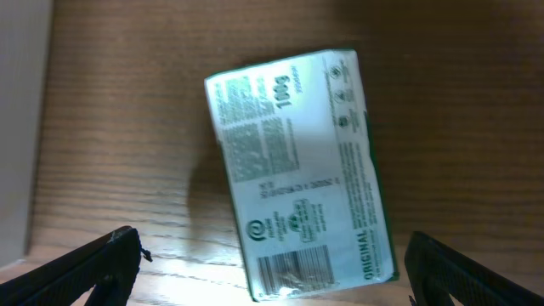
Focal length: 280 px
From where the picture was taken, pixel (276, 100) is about 9.7 centimeters away.
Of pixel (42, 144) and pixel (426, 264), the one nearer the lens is pixel (426, 264).
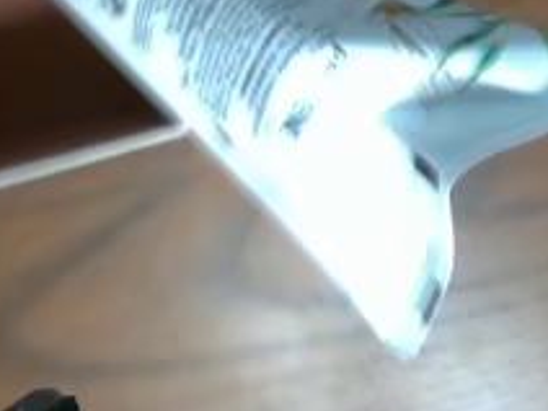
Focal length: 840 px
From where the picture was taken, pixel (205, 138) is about 19.2 centimeters away.
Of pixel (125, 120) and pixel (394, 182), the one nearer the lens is pixel (394, 182).
